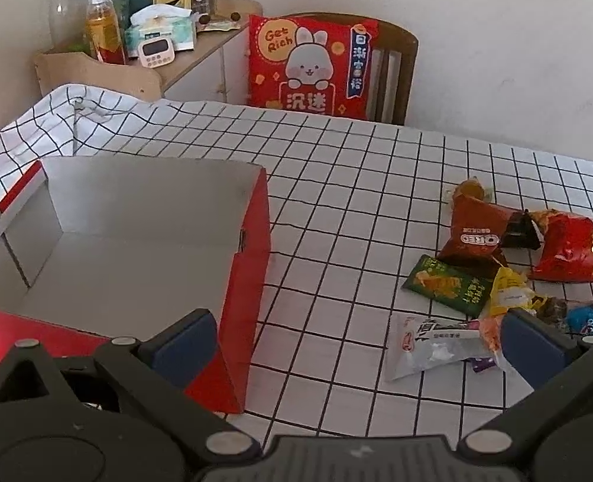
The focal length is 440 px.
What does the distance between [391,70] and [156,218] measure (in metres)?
0.899

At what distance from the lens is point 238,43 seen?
3.474 ft

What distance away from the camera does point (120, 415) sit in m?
0.068

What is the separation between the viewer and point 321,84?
1.118 meters

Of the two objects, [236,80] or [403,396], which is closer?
[403,396]

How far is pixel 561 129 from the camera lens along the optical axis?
116.3 cm

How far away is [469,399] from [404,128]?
464 millimetres

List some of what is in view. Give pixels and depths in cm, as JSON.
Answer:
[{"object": "red bag", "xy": [572, 250], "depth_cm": 39.9}, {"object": "green packet", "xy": [444, 286], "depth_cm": 42.2}, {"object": "empty red box", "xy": [128, 250], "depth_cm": 48.3}, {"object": "brown Oreo pack", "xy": [474, 232], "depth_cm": 42.7}, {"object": "red rabbit cushion", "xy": [314, 66], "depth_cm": 109.9}, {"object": "cluttered wooden side shelf", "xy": [198, 52], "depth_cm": 90.8}]

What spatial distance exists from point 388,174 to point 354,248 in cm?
15.6

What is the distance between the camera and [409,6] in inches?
41.89

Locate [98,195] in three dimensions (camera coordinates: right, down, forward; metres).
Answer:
(-0.225, -0.047, 0.464)

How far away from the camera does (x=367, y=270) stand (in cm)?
45.9

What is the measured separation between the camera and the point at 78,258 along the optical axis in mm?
472

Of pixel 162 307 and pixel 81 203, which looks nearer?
pixel 162 307

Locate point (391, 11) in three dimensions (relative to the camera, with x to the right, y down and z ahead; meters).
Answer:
(0.248, -0.633, 1.089)

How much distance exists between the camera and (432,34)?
3.608 feet

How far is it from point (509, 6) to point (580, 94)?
356 millimetres

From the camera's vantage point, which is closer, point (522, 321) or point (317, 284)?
point (522, 321)
